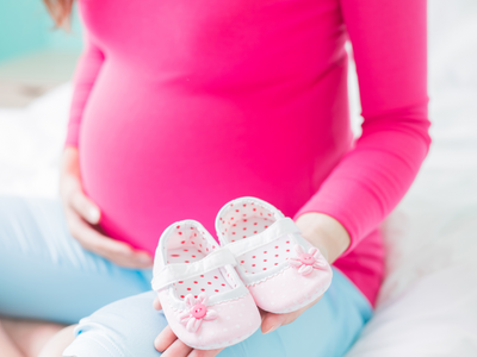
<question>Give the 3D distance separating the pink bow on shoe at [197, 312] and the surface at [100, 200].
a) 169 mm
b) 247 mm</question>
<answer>b)</answer>
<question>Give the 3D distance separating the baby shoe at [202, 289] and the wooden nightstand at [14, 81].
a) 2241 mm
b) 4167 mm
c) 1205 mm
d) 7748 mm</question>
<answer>c)</answer>
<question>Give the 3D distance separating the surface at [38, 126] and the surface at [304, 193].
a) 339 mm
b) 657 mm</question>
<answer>b)</answer>
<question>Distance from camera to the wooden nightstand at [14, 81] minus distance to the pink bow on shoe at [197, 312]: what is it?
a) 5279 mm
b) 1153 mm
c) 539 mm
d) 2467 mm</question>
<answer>b)</answer>
